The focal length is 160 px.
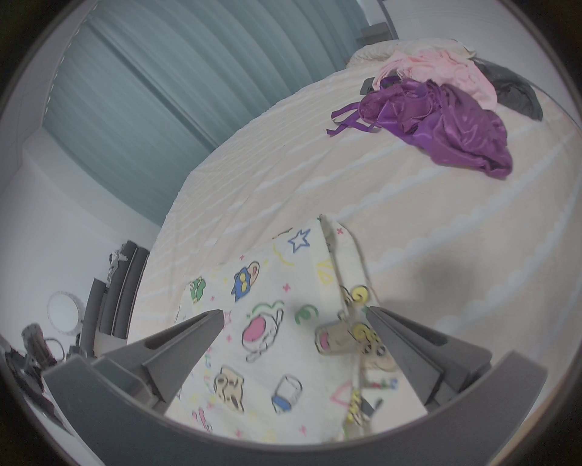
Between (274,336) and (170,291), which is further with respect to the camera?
(170,291)

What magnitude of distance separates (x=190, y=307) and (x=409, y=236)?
0.320 metres

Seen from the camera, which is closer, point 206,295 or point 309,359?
point 309,359

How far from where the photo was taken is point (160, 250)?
571mm

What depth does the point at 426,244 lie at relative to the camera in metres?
0.122

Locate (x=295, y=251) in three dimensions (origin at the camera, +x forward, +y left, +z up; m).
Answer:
(0.158, -0.006, -0.017)

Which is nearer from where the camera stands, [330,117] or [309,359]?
[309,359]

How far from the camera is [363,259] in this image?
15.0cm

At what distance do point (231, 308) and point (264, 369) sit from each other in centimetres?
8.0

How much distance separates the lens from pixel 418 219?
136mm

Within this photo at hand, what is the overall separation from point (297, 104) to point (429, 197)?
0.722 metres

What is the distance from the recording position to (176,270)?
1.211 ft

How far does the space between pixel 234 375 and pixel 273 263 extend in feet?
0.397

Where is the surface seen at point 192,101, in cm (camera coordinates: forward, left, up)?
(93.5, 81.7, 110.2)

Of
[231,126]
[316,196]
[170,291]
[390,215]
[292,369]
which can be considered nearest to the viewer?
[292,369]

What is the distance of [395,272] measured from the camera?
0.128 metres

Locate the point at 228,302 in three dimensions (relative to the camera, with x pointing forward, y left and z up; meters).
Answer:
(0.181, 0.078, -0.086)

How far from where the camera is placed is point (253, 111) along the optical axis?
1103 mm

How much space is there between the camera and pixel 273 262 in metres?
0.166

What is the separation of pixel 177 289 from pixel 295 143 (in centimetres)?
46.2

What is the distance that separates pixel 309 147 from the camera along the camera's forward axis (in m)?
0.315

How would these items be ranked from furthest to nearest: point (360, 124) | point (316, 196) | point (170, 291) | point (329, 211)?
point (170, 291)
point (360, 124)
point (316, 196)
point (329, 211)

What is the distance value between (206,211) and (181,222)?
0.224m
